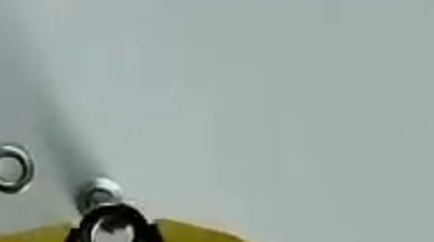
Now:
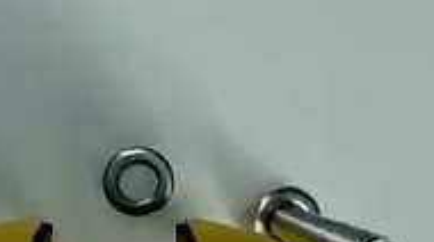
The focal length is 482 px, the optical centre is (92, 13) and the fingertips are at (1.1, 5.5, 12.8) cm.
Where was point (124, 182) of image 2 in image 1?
[0, 168]
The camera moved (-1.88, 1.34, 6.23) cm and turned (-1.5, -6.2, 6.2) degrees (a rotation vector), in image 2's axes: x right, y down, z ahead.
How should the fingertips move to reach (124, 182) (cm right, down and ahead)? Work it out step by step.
Match in image 1: (0, 168)
Lens distortion: too large to triangulate
Estimated depth ≈ 13.0 cm
Right of the camera ≈ 0.9 cm
Down from the camera ≈ 4.8 cm
Offset = (right, down, depth) - fingertips = (0.9, 4.8, 13.0) - (1.1, 5.5, 12.8) = (-0.2, -0.7, 0.2) cm
Would the fingertips close on that exact spot? yes
